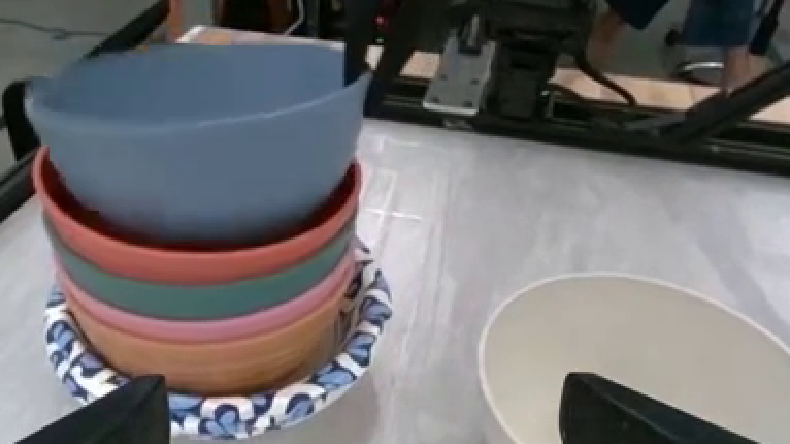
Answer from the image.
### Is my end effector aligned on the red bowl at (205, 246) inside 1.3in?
No

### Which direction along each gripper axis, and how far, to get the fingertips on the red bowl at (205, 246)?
2.0in left, 0.9in down, 6.9in forward

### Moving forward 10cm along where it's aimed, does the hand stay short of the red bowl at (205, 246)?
Yes

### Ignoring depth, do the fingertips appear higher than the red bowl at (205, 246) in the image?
No

